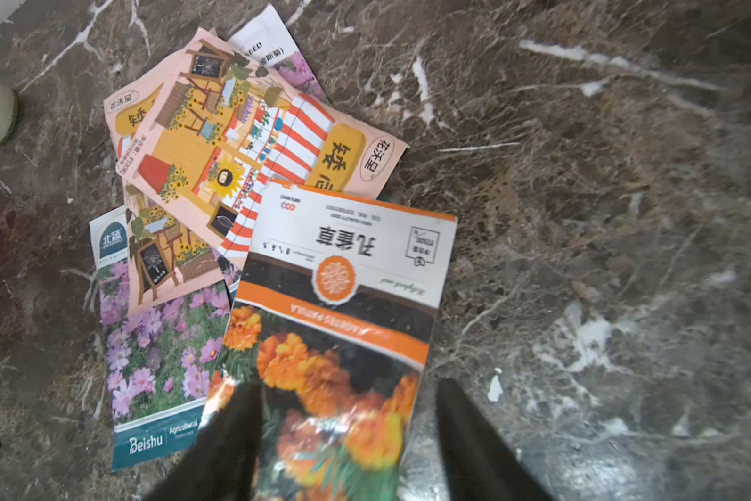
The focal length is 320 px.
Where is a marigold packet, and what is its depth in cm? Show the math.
Pixel: (345, 273)
Opposite edges: (228, 329), (421, 373)
Size in the image = √((421 − 228)² + (373 − 329)²) = 198 px
True size ≈ 11.0 cm
Depth = focal length × true size / size in the image = 320 × 11.0 / 198 = 17.8 cm
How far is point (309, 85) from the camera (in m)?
0.207
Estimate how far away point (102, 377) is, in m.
0.240
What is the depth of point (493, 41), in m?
0.175
